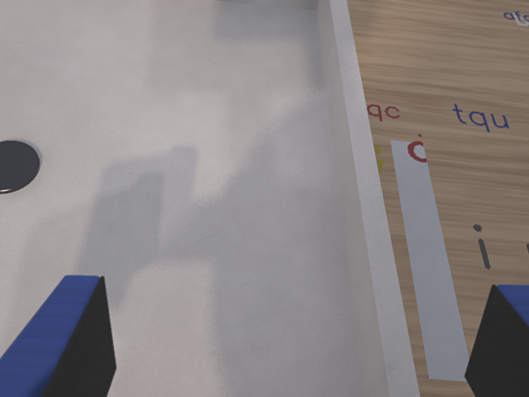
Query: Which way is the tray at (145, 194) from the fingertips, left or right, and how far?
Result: 0.045m left to line up with the tray.
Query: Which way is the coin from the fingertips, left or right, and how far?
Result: 0.093m left to line up with the coin.
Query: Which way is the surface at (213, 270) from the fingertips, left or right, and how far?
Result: 0.020m left to line up with the surface at (213, 270).
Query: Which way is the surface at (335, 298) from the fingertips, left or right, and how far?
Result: 0.019m right to line up with the surface at (335, 298).
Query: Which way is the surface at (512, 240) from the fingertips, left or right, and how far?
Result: 0.089m right to line up with the surface at (512, 240).
